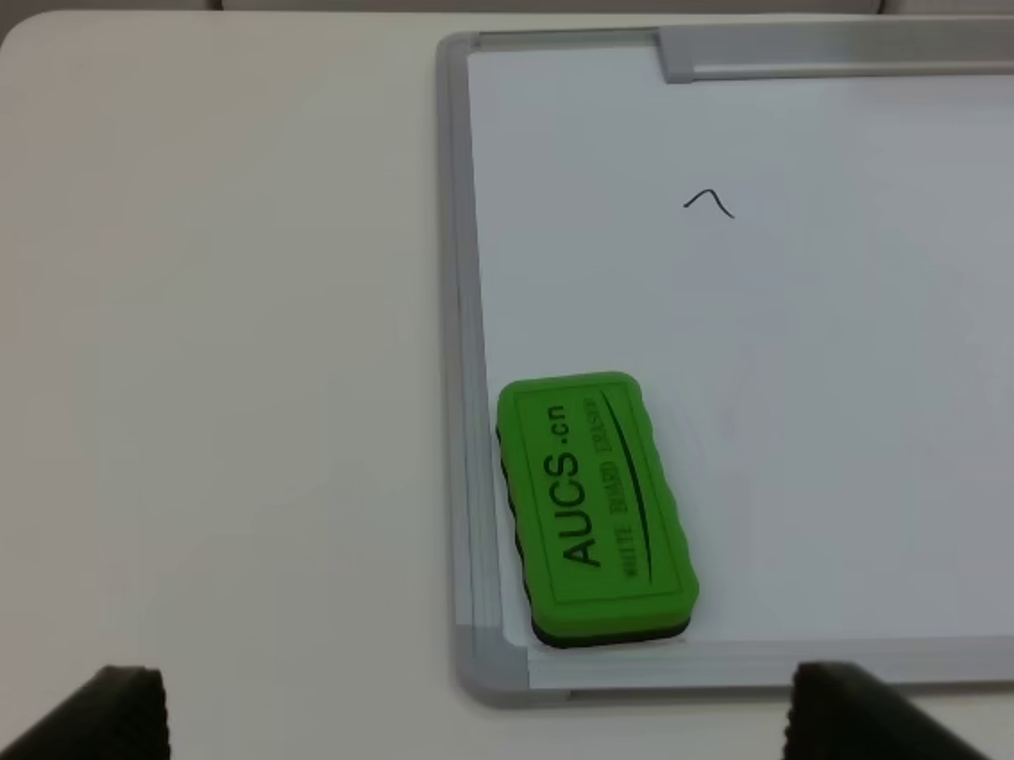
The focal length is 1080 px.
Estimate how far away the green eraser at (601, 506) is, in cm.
38.0
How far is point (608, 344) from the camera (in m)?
0.452
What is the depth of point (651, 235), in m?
0.490
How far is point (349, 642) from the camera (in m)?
0.376
